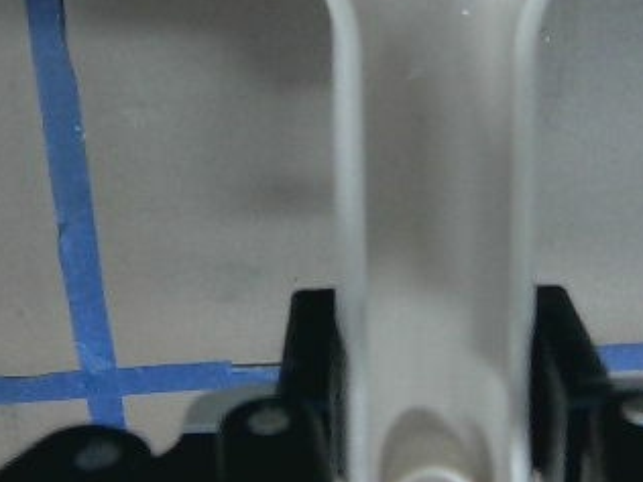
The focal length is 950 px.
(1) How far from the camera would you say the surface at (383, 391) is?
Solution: 16.0 cm
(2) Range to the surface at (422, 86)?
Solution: 15.4 cm
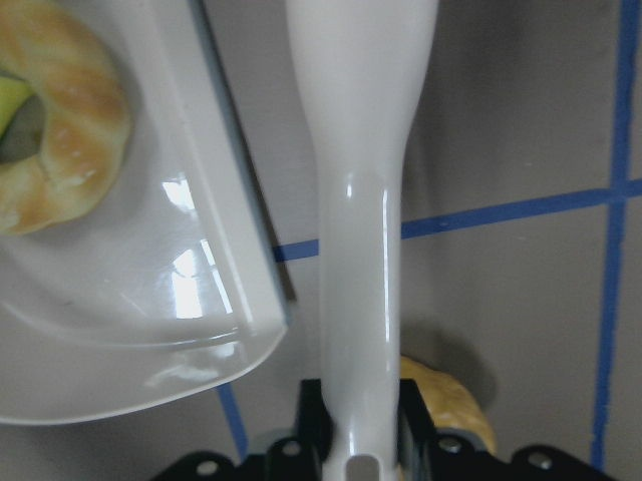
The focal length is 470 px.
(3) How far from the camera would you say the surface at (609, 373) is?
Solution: 28.9 cm
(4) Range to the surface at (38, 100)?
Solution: 22.2 cm
